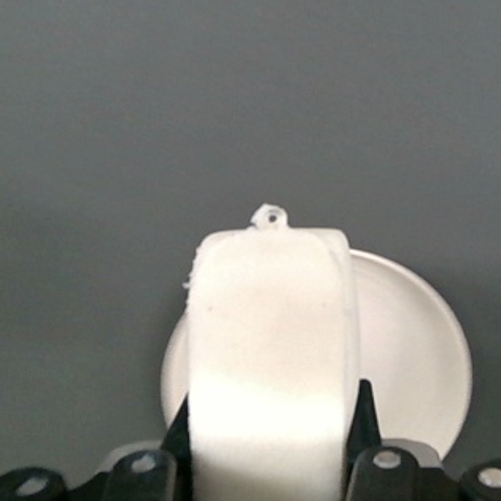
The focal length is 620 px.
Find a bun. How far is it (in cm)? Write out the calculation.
Position in the image: (272, 369)
Opposite edges: (187, 369), (356, 366)
Span in the image = sqrt((356 - 187)**2 + (369 - 366)**2) = 169 px
True span ~ 3.9 cm
Distance = focal length * true span / span in the image = 620 * 3.9 / 169 = 14.3 cm
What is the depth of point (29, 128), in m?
0.38
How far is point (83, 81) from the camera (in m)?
0.38
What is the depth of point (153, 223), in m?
0.40
